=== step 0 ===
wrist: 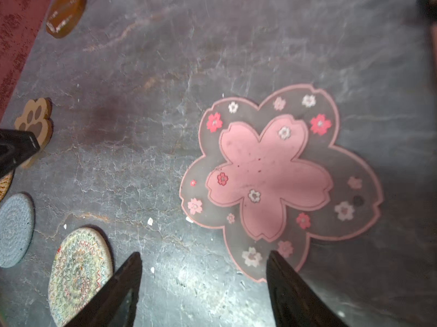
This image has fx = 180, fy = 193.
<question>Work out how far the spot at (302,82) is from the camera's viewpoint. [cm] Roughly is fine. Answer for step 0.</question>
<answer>The distance from the camera to the spot at (302,82) is 17 centimetres.</answer>
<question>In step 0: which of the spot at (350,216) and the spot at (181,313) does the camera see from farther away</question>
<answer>Out of the spot at (350,216) and the spot at (181,313), the one further from the camera is the spot at (181,313).</answer>
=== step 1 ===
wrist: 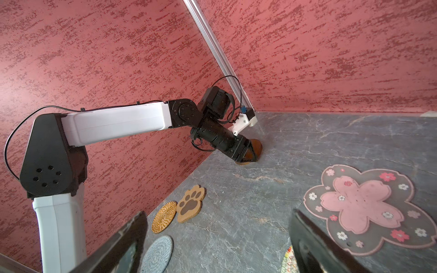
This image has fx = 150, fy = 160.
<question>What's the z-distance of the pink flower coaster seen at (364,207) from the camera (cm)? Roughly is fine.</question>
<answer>The pink flower coaster seen at (364,207) is at a depth of 25 centimetres.</answer>
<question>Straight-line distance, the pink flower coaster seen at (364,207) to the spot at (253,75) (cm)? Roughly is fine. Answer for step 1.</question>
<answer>The Euclidean distance from the pink flower coaster seen at (364,207) to the spot at (253,75) measures 53 centimetres.</answer>
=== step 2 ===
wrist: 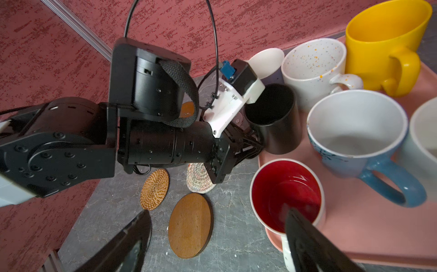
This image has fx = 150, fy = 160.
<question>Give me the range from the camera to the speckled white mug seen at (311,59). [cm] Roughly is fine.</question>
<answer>From the viewpoint of this photo, the speckled white mug seen at (311,59) is 29 centimetres away.</answer>
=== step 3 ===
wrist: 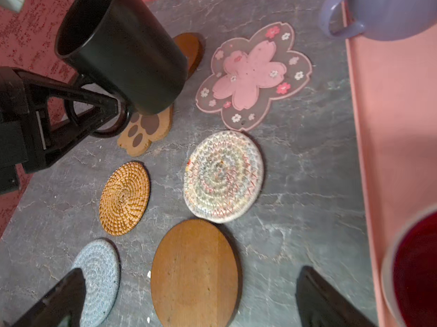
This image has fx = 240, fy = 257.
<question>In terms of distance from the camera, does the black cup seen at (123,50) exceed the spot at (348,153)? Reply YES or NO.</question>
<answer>NO</answer>
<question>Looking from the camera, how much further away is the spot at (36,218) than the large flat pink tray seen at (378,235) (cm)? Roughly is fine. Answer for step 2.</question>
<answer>The front-to-back separation from the large flat pink tray seen at (378,235) back to the spot at (36,218) is 34 centimetres.</answer>
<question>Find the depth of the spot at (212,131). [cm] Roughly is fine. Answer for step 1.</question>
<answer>The z-distance from the camera to the spot at (212,131) is 39 centimetres.</answer>
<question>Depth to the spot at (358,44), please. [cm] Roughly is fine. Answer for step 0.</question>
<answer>The distance between the lens and the spot at (358,44) is 16 centimetres.</answer>
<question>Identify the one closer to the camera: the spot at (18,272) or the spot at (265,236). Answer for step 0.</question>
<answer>Looking at the spot at (18,272) and the spot at (265,236), the camera sits closer to the spot at (265,236).</answer>
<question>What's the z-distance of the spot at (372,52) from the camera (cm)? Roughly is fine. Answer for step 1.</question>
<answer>The spot at (372,52) appears at a camera distance of 32 centimetres.</answer>
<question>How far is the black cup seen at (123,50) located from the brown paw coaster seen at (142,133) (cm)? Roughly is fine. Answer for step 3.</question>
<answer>In the real scene, the black cup seen at (123,50) and the brown paw coaster seen at (142,133) are separated by 22 centimetres, point to point.</answer>
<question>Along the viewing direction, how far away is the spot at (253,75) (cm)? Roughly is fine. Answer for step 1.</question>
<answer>Measured from the camera, the spot at (253,75) is 64 centimetres away.</answer>
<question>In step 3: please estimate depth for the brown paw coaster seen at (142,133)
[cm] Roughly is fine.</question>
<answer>The brown paw coaster seen at (142,133) sits 38 centimetres from the camera.</answer>
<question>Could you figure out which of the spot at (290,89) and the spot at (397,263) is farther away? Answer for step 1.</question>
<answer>Between the spot at (290,89) and the spot at (397,263), the one lying at greater depth is the spot at (290,89).</answer>
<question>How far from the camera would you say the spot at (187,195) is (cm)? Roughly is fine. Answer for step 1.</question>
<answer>Looking through the camera, the spot at (187,195) is about 54 centimetres away.</answer>
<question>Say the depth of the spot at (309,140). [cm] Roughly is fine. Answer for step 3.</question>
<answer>From where the picture was taken, the spot at (309,140) is about 26 centimetres away.</answer>
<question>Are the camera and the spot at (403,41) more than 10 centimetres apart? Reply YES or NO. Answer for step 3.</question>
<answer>YES</answer>
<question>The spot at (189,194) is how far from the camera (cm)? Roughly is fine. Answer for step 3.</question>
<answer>The estimated depth of the spot at (189,194) from the camera is 30 centimetres.</answer>
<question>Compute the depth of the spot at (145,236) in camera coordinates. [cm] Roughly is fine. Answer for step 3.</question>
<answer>The camera is separated from the spot at (145,236) by 31 centimetres.</answer>
